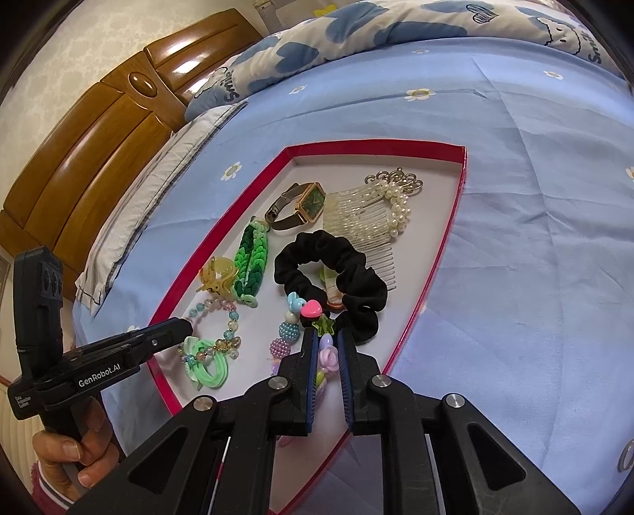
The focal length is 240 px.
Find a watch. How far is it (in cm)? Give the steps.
Location: (309, 206)
Edge pixels: (273, 229), (321, 187)
Span in pixels = sqrt((321 - 273)^2 + (229 - 187)^2) = 64 px
Actual span ≈ 5.8 cm
Distance = focal length * actual span / span in pixels = 240 * 5.8 / 64 = 21.8 cm
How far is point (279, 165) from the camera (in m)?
0.27
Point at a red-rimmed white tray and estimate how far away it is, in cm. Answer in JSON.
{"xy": [340, 165], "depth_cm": 24.3}
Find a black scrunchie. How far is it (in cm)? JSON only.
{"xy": [364, 290], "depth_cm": 13.0}
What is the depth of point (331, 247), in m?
0.15
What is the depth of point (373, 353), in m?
0.13
